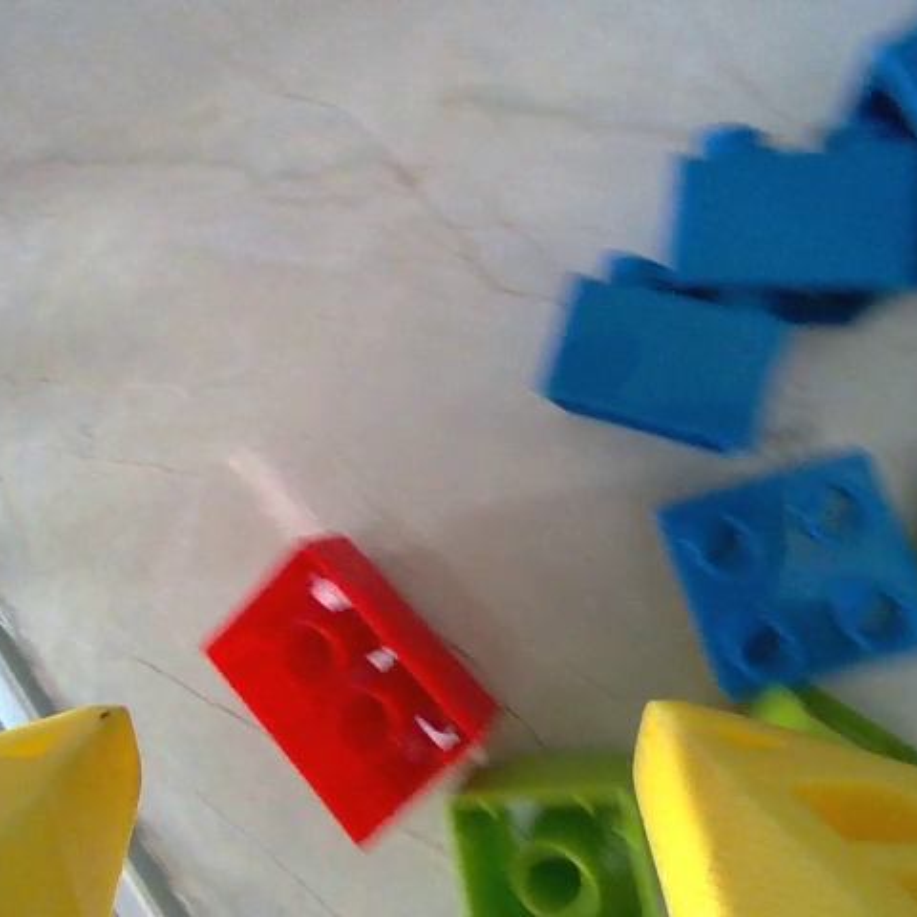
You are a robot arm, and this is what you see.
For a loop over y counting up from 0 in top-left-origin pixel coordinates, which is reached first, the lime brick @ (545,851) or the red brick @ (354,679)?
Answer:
The red brick.
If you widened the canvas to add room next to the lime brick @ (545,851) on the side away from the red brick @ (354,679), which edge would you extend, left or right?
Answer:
Right.
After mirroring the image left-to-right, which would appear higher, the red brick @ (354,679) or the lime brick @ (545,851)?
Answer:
The red brick.
